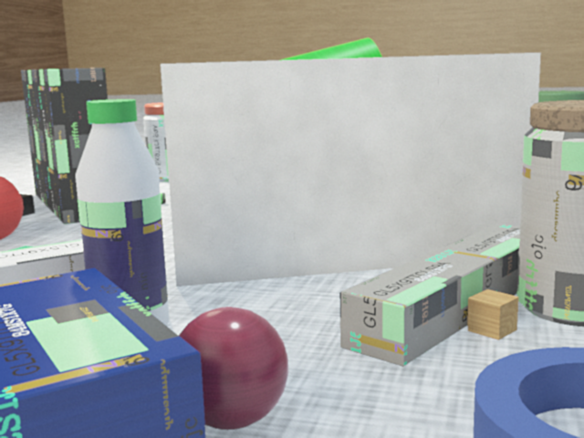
Prompt: Guess how far the box near 59,131 is from the lens. In inches, please. Use a full sentence.
Response: The distance between the lens and the box near 59,131 is 29.4 inches.

Prompt: From the camera, how far is the spot at pixel 301,120, in inches? Use a full sentence.
Response: The z-distance from the camera to the spot at pixel 301,120 is 20.9 inches.

Prompt: Find the depth of the ball near 237,365. In inches, please. Use a full sentence.
Response: The ball near 237,365 lies at roughly 11.8 inches from the camera.

Prompt: Okay, the spot at pixel 501,325 versus the spot at pixel 425,36: which one's closer to the camera? Use a full sentence.
Response: For the spot at pixel 501,325 versus the spot at pixel 425,36, closer to the camera is the spot at pixel 501,325.

